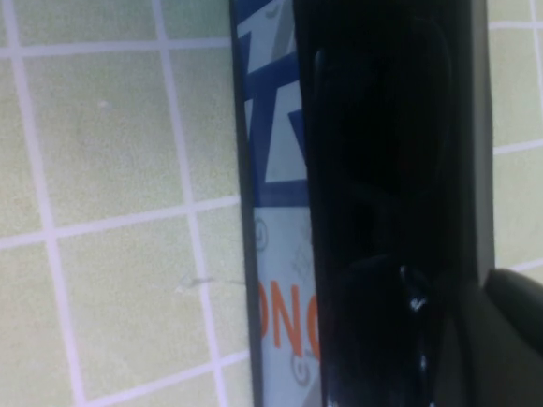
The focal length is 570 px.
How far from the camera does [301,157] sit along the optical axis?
0.474 ft

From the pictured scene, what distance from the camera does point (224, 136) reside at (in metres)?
0.179

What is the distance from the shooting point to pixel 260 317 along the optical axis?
178 millimetres

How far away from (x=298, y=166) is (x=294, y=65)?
0.083ft

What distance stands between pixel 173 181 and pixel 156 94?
2.7 centimetres

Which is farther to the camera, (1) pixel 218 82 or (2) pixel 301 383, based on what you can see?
(1) pixel 218 82

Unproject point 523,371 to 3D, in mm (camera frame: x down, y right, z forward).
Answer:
(22, 32, 73)

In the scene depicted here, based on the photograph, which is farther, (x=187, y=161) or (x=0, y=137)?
(x=187, y=161)

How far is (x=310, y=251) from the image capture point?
0.141 metres

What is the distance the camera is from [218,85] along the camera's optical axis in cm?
17.9

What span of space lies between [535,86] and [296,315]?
15.4 centimetres

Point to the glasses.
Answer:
(378, 350)

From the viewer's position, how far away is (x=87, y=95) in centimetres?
16.0

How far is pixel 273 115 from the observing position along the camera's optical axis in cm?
15.9

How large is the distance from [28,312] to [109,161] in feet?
0.152

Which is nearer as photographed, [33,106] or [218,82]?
[33,106]

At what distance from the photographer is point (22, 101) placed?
153 mm

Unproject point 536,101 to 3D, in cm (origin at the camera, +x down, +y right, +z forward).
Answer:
(-4.2, 10.8, 23.6)
